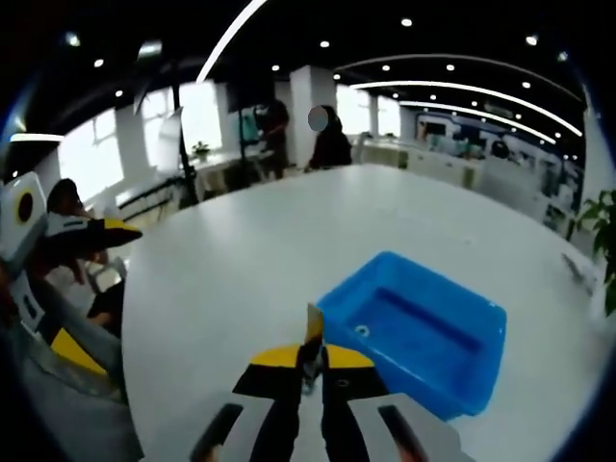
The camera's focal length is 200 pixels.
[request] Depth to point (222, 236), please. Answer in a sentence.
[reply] It's 40.5 centimetres away.
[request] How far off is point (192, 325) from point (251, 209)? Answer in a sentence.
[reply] They're about 37.3 centimetres apart.
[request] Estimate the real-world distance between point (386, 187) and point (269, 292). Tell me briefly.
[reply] Roughly 56.9 centimetres in a straight line.
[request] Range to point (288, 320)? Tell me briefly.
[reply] Looks like 22.1 centimetres.
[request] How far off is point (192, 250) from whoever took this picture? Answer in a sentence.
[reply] It's 36.2 centimetres away.
